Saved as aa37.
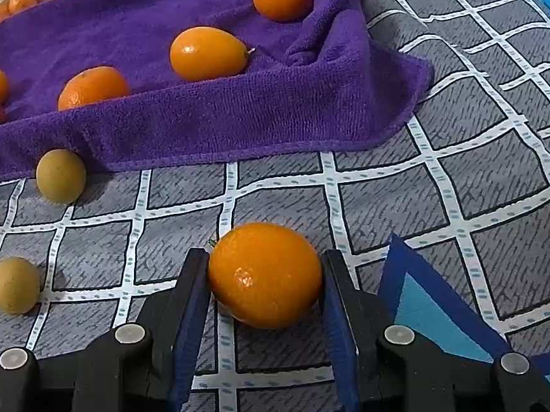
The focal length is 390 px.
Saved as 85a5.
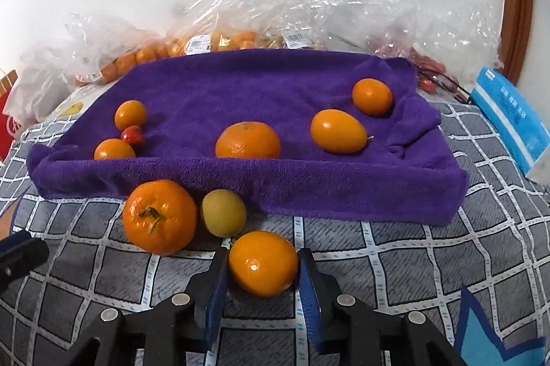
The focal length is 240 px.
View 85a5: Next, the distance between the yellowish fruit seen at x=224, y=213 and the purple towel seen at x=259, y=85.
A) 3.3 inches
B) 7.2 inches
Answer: B
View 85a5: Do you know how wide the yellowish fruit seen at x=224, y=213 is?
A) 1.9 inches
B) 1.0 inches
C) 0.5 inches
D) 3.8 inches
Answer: B
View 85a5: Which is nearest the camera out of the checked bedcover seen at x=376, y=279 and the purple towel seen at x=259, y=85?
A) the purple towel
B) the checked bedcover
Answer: B
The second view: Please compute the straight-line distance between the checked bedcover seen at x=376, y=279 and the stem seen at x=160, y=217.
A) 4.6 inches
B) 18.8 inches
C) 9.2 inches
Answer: A
